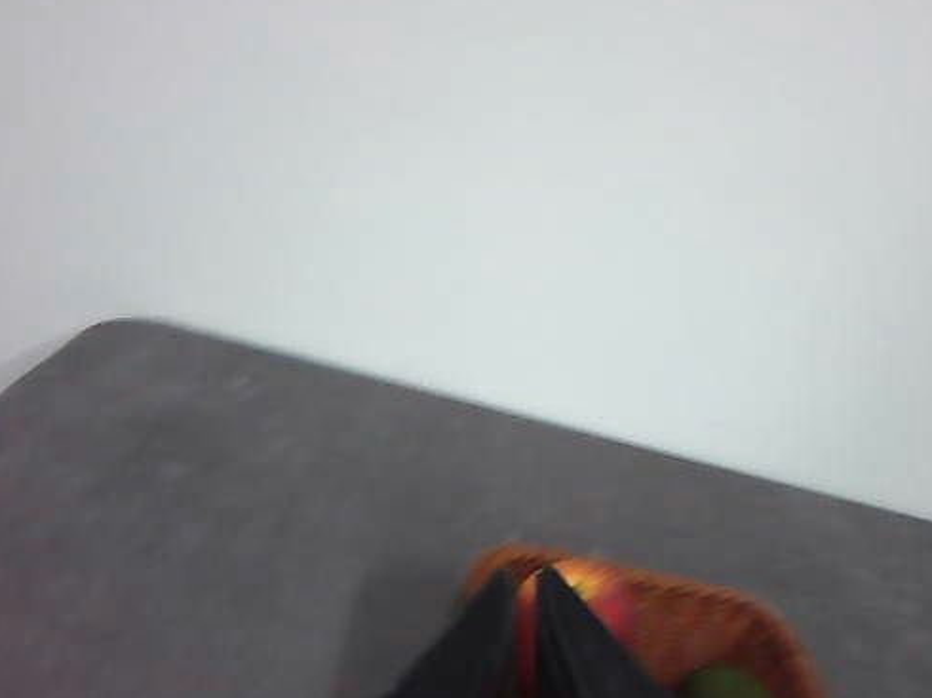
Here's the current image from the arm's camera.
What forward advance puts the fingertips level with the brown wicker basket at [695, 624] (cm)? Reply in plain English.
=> 33.3cm more.
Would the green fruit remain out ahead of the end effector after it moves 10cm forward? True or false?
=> True.
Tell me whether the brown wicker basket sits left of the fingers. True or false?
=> False.
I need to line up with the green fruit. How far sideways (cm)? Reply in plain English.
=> It comes to 10.1cm to the right.
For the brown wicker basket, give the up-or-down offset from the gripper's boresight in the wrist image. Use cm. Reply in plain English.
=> Roughly 24.6cm down.
